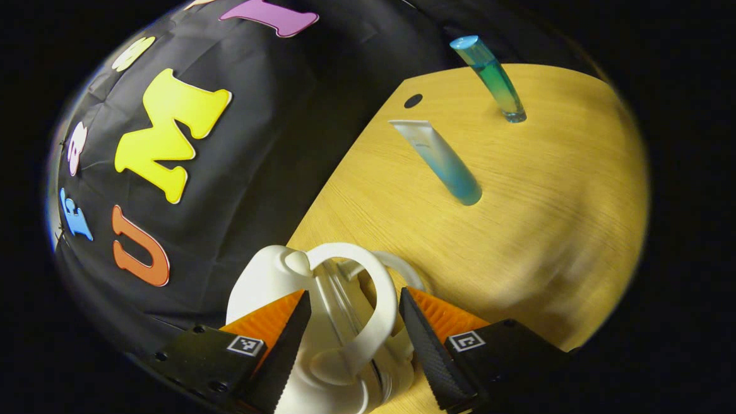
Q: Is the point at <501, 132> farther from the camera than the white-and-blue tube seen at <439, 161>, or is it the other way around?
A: the point at <501, 132>
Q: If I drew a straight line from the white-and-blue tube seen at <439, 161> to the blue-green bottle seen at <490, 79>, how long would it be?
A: approximately 0.154 metres
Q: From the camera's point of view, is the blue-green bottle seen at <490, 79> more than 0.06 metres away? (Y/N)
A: Y
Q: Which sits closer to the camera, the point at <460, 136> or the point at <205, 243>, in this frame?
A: the point at <460, 136>
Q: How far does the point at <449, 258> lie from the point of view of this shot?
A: approximately 0.200 metres
